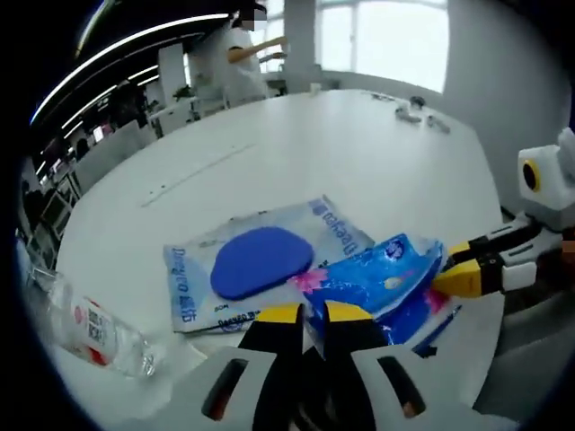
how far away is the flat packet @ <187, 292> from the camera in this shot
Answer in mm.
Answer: 156 mm
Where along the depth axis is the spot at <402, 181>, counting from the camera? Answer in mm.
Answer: 309 mm
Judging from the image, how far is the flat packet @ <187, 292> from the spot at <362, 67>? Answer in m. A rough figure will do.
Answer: 2.57 m
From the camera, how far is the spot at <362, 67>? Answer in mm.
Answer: 1674 mm
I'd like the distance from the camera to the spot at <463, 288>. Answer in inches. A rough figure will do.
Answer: 4 in
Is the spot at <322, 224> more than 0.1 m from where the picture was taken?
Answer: yes
